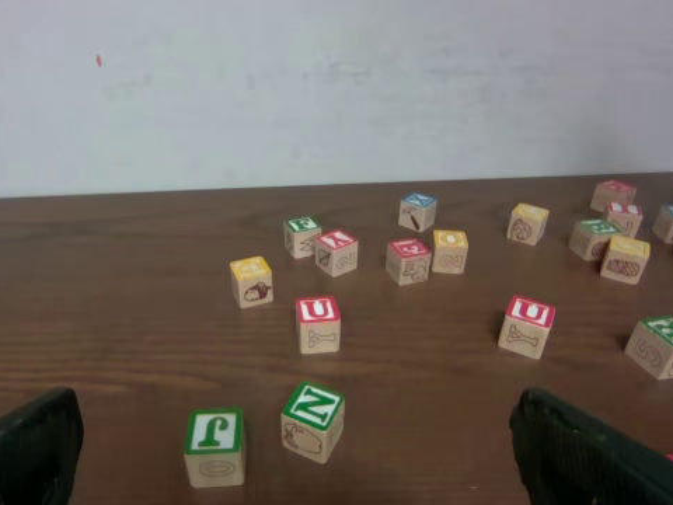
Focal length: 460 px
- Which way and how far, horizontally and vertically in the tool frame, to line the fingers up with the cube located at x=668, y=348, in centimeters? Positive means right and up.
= [25.2, -11.8]
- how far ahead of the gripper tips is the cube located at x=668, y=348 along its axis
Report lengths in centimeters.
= 17.3
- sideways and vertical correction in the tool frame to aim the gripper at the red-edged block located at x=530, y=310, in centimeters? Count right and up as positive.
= [17.5, -11.2]
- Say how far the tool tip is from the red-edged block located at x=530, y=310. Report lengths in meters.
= 0.296
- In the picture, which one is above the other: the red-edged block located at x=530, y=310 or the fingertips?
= the red-edged block located at x=530, y=310
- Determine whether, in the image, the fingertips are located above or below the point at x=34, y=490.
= above
